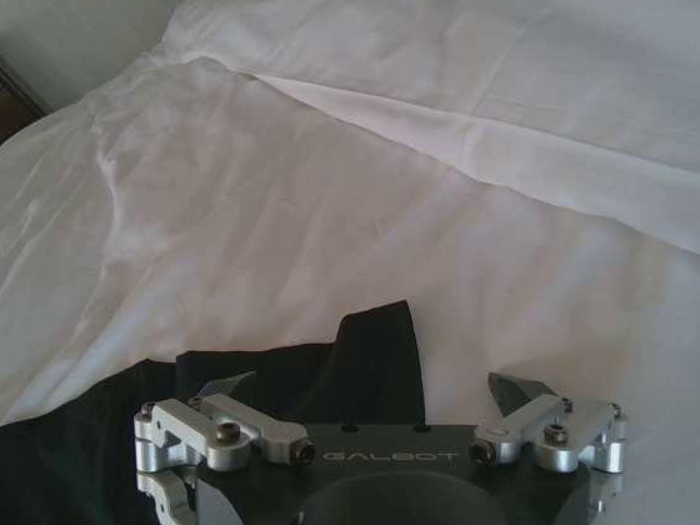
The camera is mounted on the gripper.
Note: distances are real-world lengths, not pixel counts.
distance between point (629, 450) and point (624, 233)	10 cm
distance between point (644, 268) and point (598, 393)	6 cm
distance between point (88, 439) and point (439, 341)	22 cm
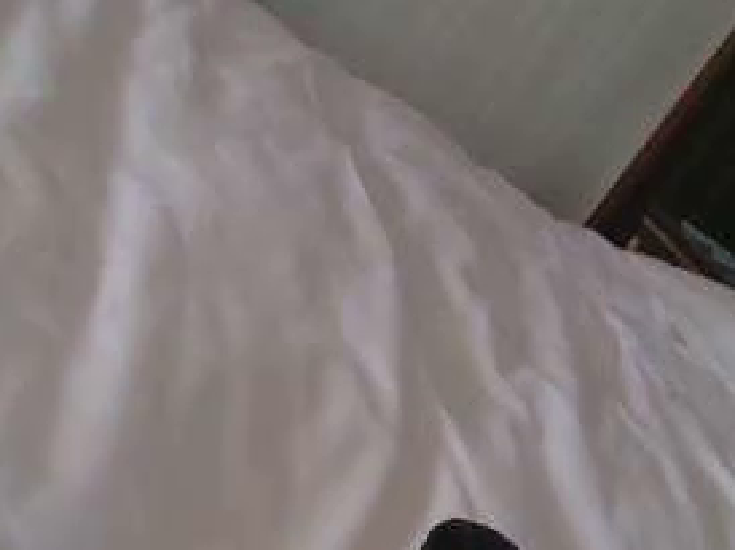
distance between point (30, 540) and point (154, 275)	22 cm
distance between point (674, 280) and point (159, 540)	128 cm
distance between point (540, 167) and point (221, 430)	331 cm
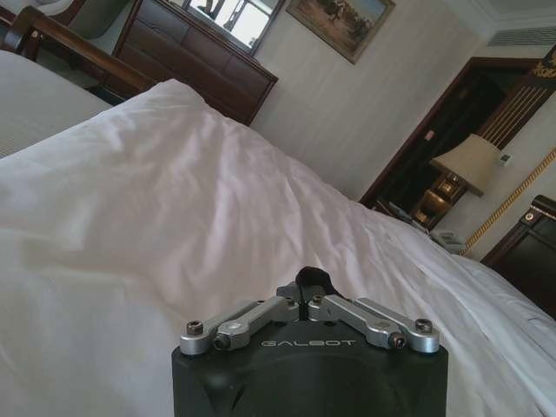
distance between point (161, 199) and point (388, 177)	344 cm
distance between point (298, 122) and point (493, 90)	178 cm
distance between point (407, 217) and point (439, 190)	33 cm
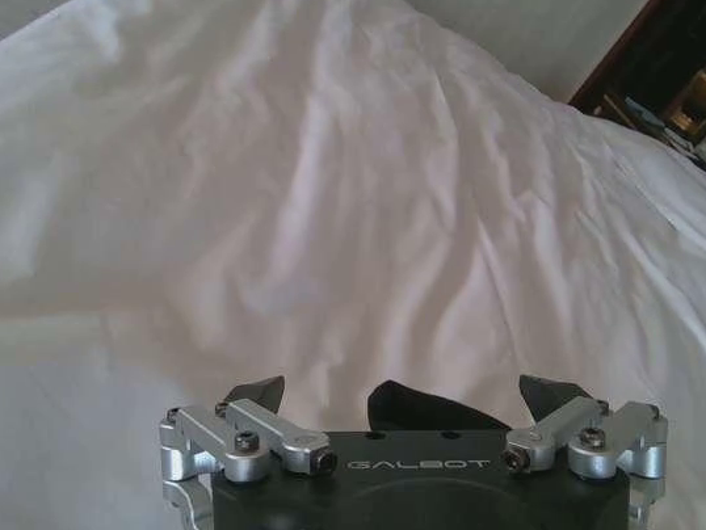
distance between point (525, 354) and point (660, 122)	212 cm
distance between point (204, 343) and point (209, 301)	3 cm
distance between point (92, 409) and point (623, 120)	223 cm
